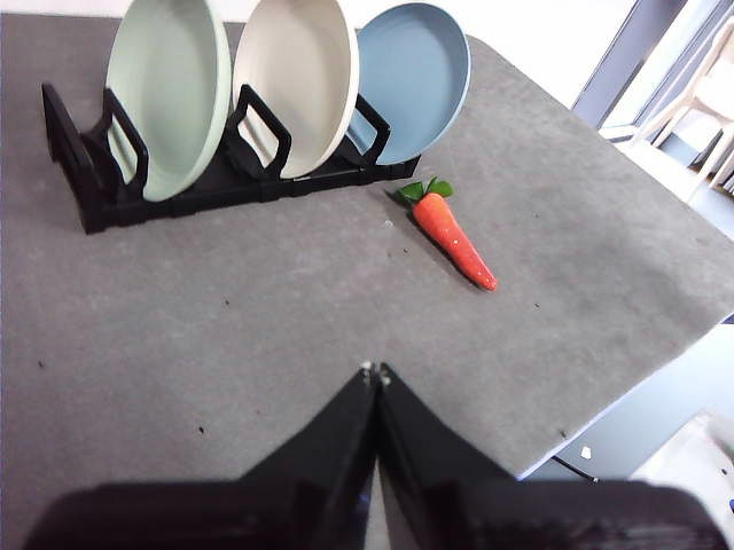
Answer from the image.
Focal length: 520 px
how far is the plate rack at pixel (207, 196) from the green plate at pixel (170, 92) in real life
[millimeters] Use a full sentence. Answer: The actual distance between the green plate at pixel (170, 92) and the plate rack at pixel (207, 196) is close to 104 mm.
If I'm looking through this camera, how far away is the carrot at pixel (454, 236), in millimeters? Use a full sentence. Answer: The camera sees the carrot at pixel (454, 236) at a depth of 592 mm.
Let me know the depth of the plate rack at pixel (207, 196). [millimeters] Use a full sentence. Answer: The range from the camera to the plate rack at pixel (207, 196) is 527 mm.
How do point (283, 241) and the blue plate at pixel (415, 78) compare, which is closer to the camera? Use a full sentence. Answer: Between point (283, 241) and the blue plate at pixel (415, 78), the one closer to the camera is point (283, 241).
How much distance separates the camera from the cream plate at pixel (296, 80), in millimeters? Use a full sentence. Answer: The range from the camera to the cream plate at pixel (296, 80) is 571 mm.
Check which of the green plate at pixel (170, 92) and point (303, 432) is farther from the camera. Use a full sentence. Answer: Between the green plate at pixel (170, 92) and point (303, 432), the object deeper in the scene is the green plate at pixel (170, 92).
